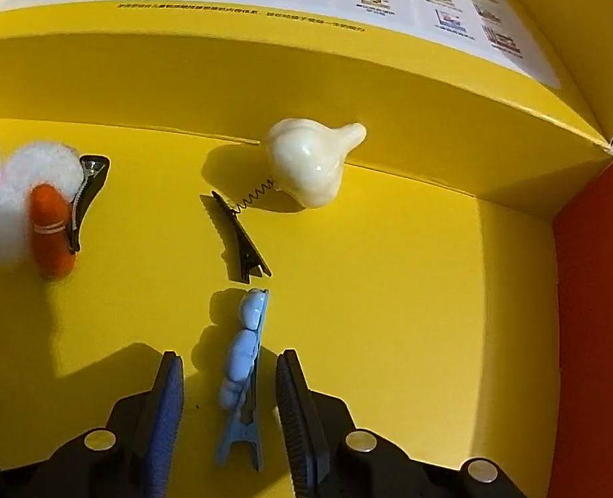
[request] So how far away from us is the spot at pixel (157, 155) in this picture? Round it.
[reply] Around 16 centimeters
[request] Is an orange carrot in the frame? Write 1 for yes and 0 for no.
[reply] 1
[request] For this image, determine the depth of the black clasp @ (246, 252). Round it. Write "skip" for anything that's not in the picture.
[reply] Around 14 centimeters
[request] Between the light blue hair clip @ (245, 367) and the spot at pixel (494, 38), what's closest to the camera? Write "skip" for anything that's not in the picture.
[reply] The light blue hair clip @ (245, 367)
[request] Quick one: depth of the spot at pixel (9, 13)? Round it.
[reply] Around 14 centimeters
